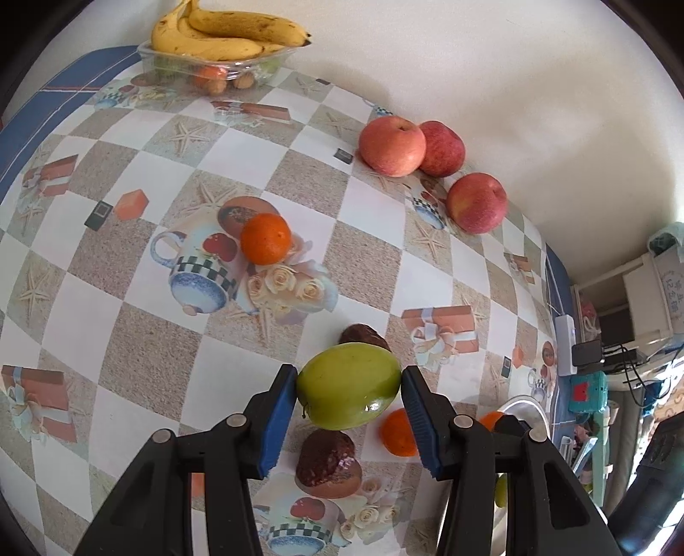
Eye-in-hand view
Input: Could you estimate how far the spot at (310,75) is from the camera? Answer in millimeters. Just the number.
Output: 278
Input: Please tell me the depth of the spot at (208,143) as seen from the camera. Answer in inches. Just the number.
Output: 7.3
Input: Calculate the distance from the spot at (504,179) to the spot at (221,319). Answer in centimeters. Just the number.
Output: 49.0
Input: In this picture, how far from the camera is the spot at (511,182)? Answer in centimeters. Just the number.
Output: 37.9
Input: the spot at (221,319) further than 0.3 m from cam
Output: No
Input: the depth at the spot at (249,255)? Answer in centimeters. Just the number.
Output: 16.5
